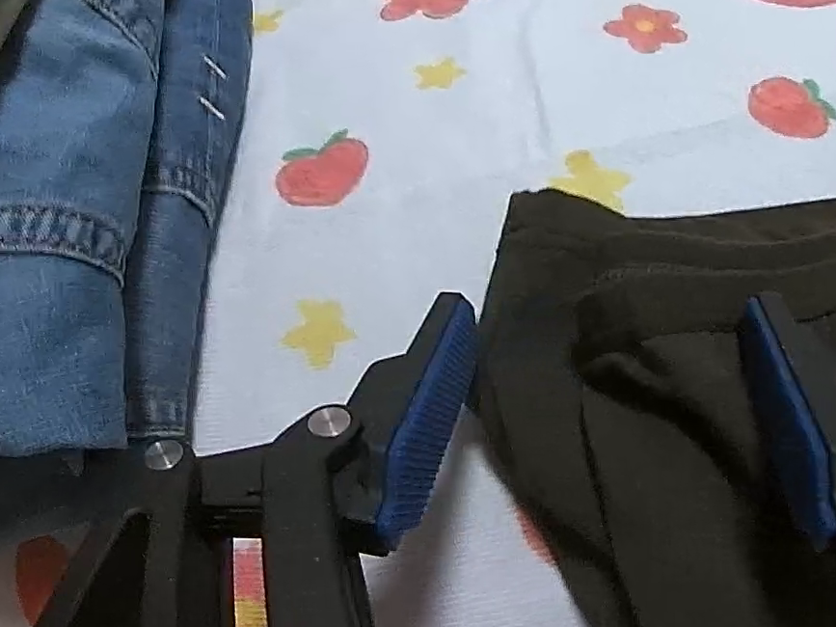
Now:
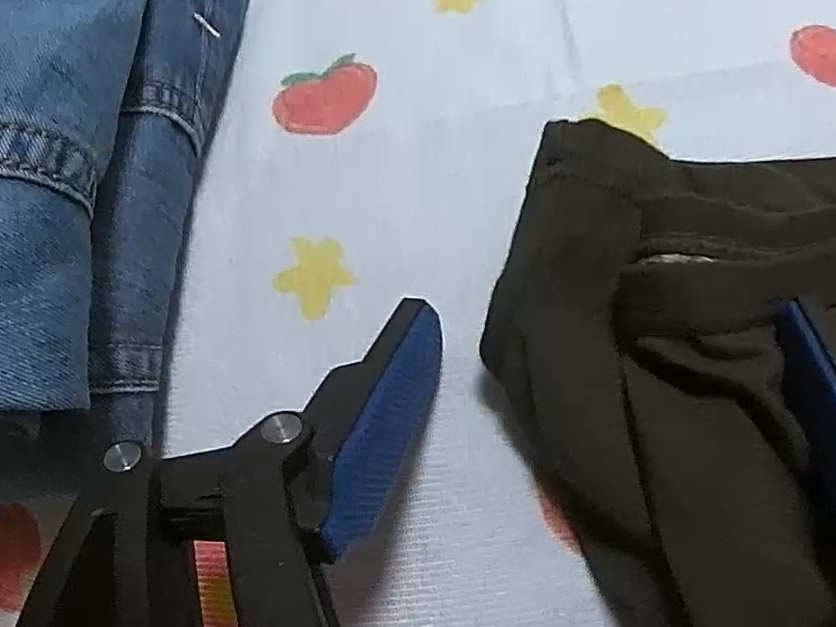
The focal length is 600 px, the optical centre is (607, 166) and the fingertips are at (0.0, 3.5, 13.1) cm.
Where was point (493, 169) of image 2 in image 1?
[469, 233]
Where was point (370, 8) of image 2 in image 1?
[359, 84]
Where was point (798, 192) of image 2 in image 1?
[748, 237]
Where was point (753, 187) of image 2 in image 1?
[705, 236]
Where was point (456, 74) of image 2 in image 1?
[438, 146]
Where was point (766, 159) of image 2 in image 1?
[719, 212]
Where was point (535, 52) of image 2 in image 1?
[509, 123]
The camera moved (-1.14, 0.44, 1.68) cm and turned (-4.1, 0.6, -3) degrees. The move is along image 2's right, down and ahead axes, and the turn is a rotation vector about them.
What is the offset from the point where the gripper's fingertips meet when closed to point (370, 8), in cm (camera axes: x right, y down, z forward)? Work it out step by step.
Match in image 1: (359, 84)
Lens distortion: too large to triangulate
Depth ≈ 19.2 cm
Right of the camera ≈ -8.2 cm
Down from the camera ≈ -5.5 cm
Offset = (right, down, depth) − fingertips = (-8.2, -5.5, 19.2) − (0.0, 3.5, 13.1) = (-8.2, -9.0, 6.1) cm
Between the fingers? no
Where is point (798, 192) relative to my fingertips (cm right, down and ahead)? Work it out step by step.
Match in image 1: (748, 237)
Lens distortion: small
With the camera's turn undone = (748, 237) rotated by (4.1, -0.6, 3) degrees = (738, 201)
Shift in x = 738 − 798 = -60 px
Pixels from centre = 738 − 607 = 131 px
Depth = (focal length × move right − pixels from centre × move ahead) ÷ shift = (600 × (-1.14) − 131 × 1.68) ÷ (-60) = (-684 − 220.08) ÷ (-60) = -904.08 ÷ (-60) = 15.1 cm
Right of the camera ≈ 5.0 cm
Down from the camera ≈ 0.7 cm
Offset = (right, down, depth) − fingertips = (5.0, 0.7, 15.1) − (0.0, 3.5, 13.1) = (5.0, -2.8, 2.0) cm
Between the fingers? no
